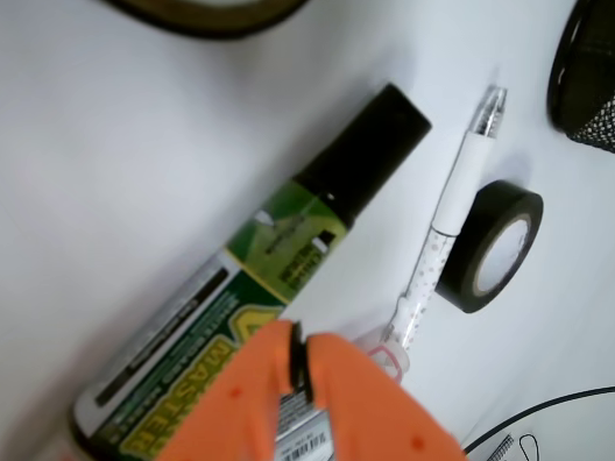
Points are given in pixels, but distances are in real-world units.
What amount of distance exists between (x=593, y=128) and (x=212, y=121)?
168 millimetres

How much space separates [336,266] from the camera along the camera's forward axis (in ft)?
0.416

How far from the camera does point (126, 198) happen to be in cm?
7.9

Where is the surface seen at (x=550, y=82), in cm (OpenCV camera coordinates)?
(10.1, -6.2, 15.8)

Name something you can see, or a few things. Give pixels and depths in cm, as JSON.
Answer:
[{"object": "grey tape", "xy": [226, 27], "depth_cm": 5.7}]

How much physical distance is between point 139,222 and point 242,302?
0.085 ft

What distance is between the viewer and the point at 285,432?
126mm

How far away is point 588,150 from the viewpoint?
227 millimetres

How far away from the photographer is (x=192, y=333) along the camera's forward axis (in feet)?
0.270

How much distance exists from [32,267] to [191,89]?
4.2cm

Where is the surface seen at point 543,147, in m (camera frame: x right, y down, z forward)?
(0.115, -0.041, 0.185)

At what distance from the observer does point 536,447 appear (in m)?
0.787

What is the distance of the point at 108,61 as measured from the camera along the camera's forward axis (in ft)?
0.220

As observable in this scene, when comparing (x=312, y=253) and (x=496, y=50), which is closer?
(x=312, y=253)

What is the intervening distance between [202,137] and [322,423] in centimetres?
9.9

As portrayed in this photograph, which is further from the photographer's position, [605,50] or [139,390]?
[605,50]

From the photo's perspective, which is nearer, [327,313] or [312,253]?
[312,253]

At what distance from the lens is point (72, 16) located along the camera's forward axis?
0.062 metres
